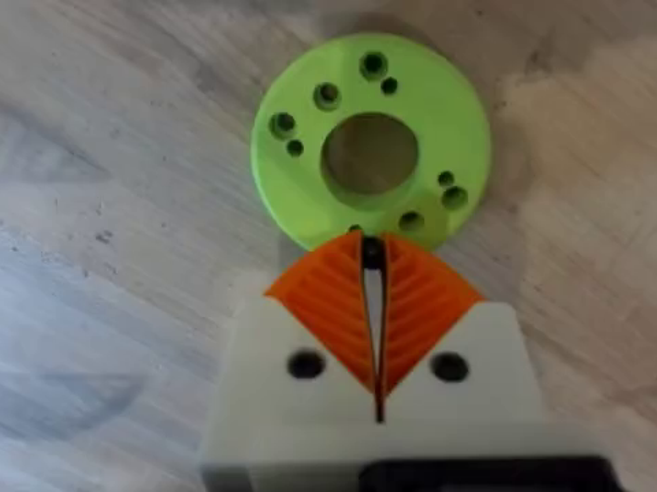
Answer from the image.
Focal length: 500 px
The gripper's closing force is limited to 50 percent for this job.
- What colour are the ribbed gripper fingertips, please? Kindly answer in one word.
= Orange
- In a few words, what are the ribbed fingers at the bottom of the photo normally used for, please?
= Gripping and picking up objects
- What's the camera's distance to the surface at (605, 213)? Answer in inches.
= 8.2
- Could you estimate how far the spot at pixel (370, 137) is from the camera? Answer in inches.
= 7.8
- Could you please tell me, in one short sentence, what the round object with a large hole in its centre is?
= It is a flat ring-shaped disc with several smaller holes in it.
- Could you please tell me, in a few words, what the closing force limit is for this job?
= 50 percent
